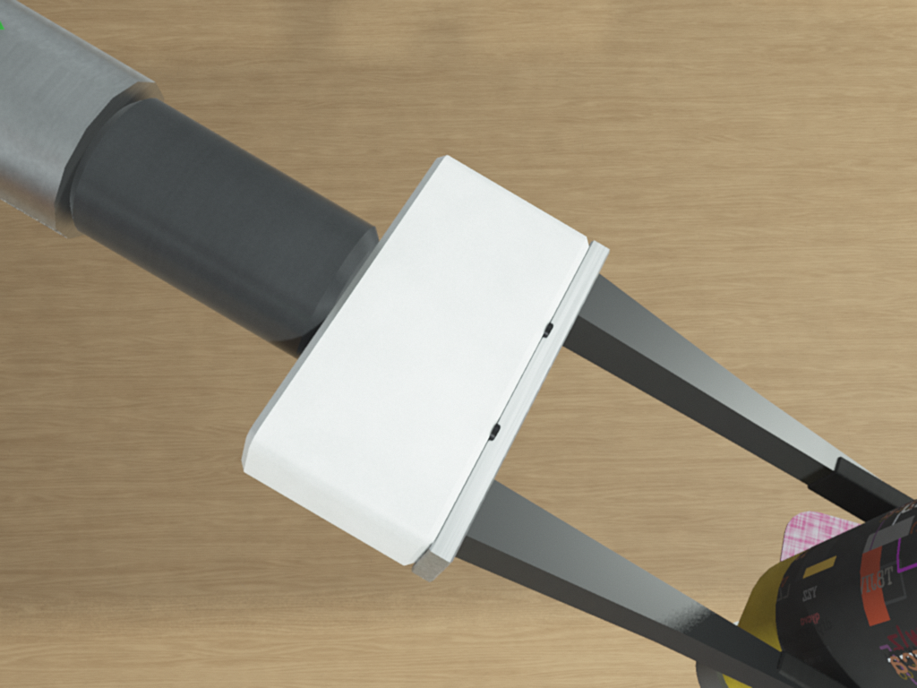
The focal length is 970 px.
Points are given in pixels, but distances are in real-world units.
distance from the spot at (857, 550) to the spot at (609, 40) is roughly 168.9 centimetres
The actual distance between the spot at (45, 60) and the spot at (399, 670) is close to 120.3 centimetres.
Along the camera's viewing axis, the spot at (139, 126) is 23.8 centimetres out.
